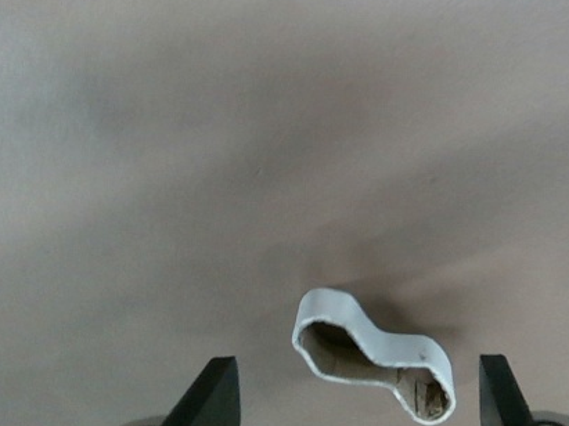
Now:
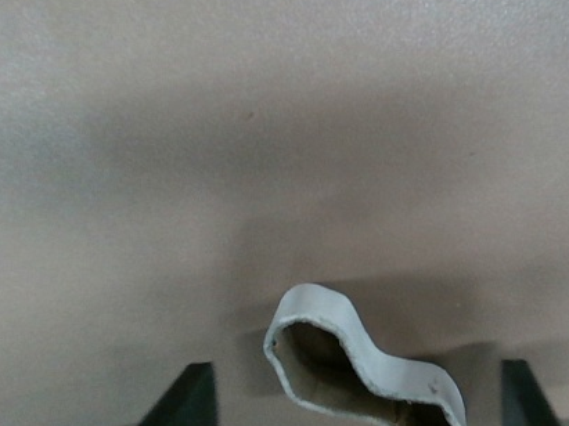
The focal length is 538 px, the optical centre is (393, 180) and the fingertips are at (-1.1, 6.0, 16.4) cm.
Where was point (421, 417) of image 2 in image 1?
[416, 375]
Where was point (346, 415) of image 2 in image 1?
[360, 382]
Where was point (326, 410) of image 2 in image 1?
[344, 380]
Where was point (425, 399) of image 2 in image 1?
[416, 364]
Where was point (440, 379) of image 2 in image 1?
[428, 347]
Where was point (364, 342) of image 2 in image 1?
[367, 327]
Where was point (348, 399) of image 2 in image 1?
[360, 369]
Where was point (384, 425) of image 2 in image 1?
[388, 386]
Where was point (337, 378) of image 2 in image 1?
[350, 354]
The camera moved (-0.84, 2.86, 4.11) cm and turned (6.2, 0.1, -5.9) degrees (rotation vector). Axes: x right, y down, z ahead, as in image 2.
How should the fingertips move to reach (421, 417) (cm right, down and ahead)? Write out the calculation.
Match in image 1: (416, 375)
Lens distortion: small
With the camera's turn undone = (416, 375) rotated by (-6.2, -0.1, 5.9) degrees = (392, 445)
Shift in x = 392 - 421 = -29 px
Pixels from centre = 392 - 393 = -1 px
Depth = (focal length · move right - pixels from centre · move ahead) / shift = (538 · (-0.84) - (-1) · 4.11) / (-29) = (-451.92 - (-4.11)) / (-29) = -447.81 / (-29) = 15.4 cm
Right of the camera = (x - centre x) · depth / focal length = (421 - 393) · 15.4 / 538 = 0.8 cm
Down from the camera = (y - centre y) · depth / focal length = (417 - 180) · 15.4 / 538 = 6.8 cm
Offset = (right, down, depth) - fingertips = (0.8, 6.8, 15.4) - (-1.1, 6.0, 16.4) = (1.9, 0.8, -1.0) cm
Between the fingers? yes
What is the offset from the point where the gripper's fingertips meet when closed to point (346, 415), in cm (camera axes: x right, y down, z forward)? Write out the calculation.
Match in image 1: (360, 382)
Lens distortion: small
With the camera's turn undone = (360, 382) rotated by (-6.2, -0.1, 5.9) degrees = (333, 447)
Shift in y = 447 - 415 = 32 px
Pixels from centre = 447 - 180 = 267 px
Depth = (focal length · move down - pixels from centre · move ahead) / shift = (538 · 2.86 - 267 · 4.11) / 32 = (1538.68 - 1097.37) / 32 = 441.31 / 32 = 13.8 cm
Right of the camera = (x - centre x) · depth / focal length = (346 - 393) · 13.8 / 538 = -1.2 cm
Down from the camera = (y - centre y) · depth / focal length = (415 - 180) · 13.8 / 538 = 6.0 cm
Offset = (right, down, depth) - fingertips = (-1.2, 6.0, 13.8) - (-1.1, 6.0, 16.4) = (-0.1, 0.0, -2.6) cm
Between the fingers? maybe
